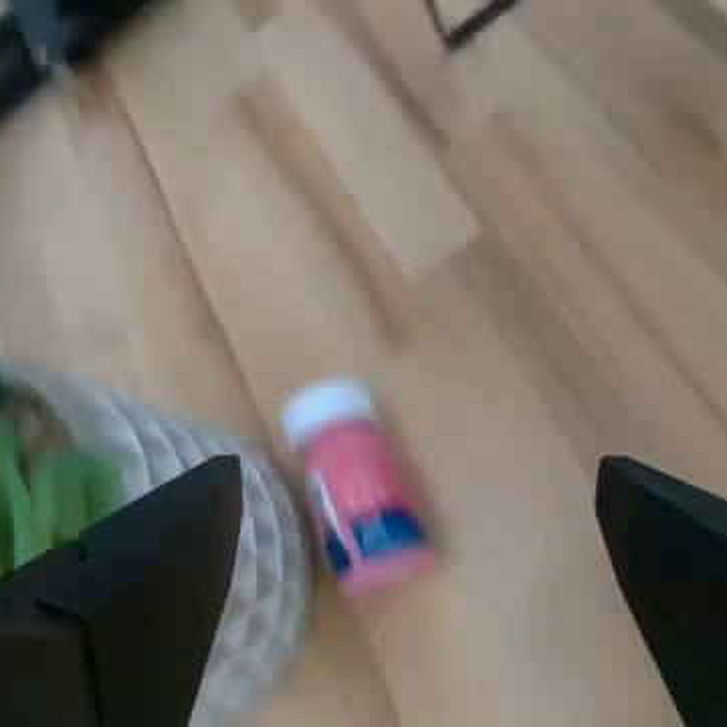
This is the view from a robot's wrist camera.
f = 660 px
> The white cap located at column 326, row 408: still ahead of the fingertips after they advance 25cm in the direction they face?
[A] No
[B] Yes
[A]
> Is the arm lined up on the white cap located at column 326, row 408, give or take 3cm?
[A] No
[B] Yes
[A]
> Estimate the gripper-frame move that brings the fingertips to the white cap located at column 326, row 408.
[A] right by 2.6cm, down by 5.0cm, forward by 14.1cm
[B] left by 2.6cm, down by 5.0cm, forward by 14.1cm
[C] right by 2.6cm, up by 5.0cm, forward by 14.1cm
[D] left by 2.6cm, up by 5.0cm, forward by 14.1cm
[B]
